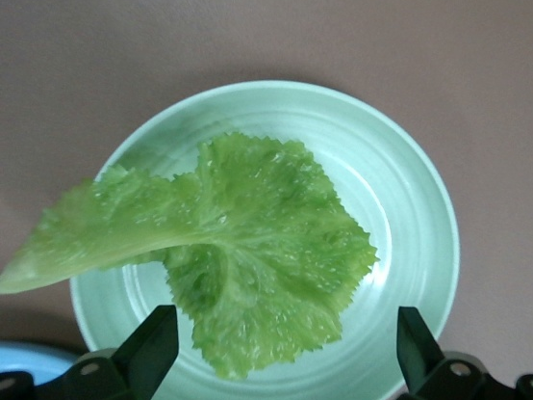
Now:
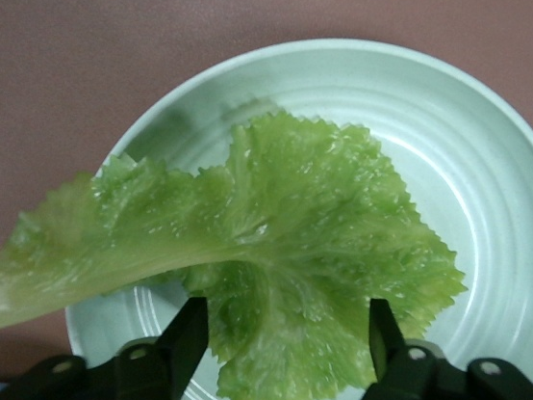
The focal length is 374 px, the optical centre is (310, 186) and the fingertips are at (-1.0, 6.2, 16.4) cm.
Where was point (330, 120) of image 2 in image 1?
[274, 137]
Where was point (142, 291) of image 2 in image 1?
[129, 269]
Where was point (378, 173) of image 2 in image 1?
[312, 176]
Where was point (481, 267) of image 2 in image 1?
[389, 243]
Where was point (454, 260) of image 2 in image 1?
[368, 239]
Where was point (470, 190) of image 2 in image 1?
[382, 188]
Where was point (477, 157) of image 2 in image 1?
[387, 165]
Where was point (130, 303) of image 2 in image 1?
[120, 277]
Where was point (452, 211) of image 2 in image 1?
[369, 204]
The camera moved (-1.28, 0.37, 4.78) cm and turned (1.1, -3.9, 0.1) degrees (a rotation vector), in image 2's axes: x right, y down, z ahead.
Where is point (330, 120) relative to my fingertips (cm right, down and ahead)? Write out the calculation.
Match in image 1: (274, 137)
Lens distortion: small
With the camera's turn undone = (274, 137) rotated by (-1.1, 3.9, -0.1) degrees = (300, 145)
Parallax in x = 300 - 330 = -30 px
Pixels from centre = 300 - 310 = -10 px
Depth = (focal length * move right - pixels from centre * move ahead) / parallax = (374 * (-1.28) - (-10) * 4.78) / (-30) = (-478.72 - (-47.8)) / (-30) = -430.92 / (-30) = 14.4 cm
Right of the camera = (x - centre x) * depth / focal length = (330 - 310) * 14.4 / 374 = 0.8 cm
Down from the camera = (y - centre y) * depth / focal length = (120 - 186) * 14.4 / 374 = -2.5 cm
Offset = (right, down, depth) - fingertips = (0.8, -2.5, 14.4) - (-1.0, 6.2, 16.4) = (1.8, -8.7, -2.0) cm
Is that point where the fingertips would close? no
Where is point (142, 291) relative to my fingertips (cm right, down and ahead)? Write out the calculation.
Match in image 1: (129, 269)
Lens distortion: small
With the camera's turn undone = (129, 269) rotated by (-1.1, 3.9, -0.1) degrees = (159, 274)
Parallax in x = 159 - 142 = 17 px
Pixels from centre = 159 - 310 = -151 px
Depth = (focal length * move right - pixels from centre * move ahead) / parallax = (374 * (-1.28) - (-151) * 4.78) / 17 = (-478.72 - (-721.78)) / 17 = 243.06 / 17 = 14.3 cm
Right of the camera = (x - centre x) * depth / focal length = (142 - 310) * 14.3 / 374 = -6.4 cm
Down from the camera = (y - centre y) * depth / focal length = (291 - 186) * 14.3 / 374 = 4.0 cm
Offset = (right, down, depth) - fingertips = (-6.4, 4.0, 14.3) - (-1.0, 6.2, 16.4) = (-5.4, -2.2, -2.1) cm
Is that point where the fingertips would close? no
